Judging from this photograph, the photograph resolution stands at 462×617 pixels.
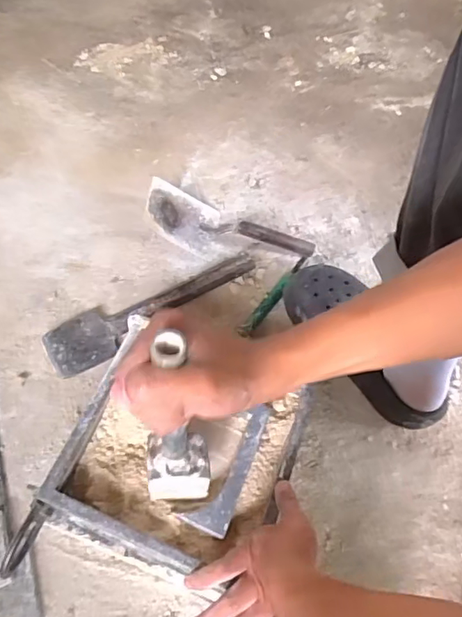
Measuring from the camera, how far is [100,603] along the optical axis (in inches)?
22.42

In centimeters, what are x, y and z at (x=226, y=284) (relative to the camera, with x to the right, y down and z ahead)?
(-1.0, -4.1, 78.3)

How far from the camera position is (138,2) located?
1.202 metres

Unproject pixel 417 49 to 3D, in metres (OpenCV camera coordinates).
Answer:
(0.449, -0.635, 1.219)

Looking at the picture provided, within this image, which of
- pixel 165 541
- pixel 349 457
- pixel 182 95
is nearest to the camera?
pixel 165 541

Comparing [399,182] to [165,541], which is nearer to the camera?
[165,541]

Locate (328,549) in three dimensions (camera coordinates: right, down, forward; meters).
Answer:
(0.115, 0.289, 0.623)

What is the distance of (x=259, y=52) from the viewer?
3.838ft

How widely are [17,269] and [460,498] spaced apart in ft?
2.329

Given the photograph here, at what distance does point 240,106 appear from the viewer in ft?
3.368

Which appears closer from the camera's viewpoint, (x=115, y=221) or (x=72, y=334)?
(x=72, y=334)

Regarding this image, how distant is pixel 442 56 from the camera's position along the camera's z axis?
1196 mm

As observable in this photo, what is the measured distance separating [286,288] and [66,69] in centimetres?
70.5

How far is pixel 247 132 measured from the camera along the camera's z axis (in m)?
0.978

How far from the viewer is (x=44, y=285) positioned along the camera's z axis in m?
0.767

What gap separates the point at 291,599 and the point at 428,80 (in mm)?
1150

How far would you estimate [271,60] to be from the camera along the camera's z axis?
1.155 m

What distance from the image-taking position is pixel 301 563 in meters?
0.381

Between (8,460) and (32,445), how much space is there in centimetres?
3.4

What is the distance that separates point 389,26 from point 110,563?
4.464 feet

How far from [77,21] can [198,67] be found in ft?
1.074

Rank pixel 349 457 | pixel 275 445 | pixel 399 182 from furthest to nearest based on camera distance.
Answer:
pixel 399 182 > pixel 349 457 > pixel 275 445
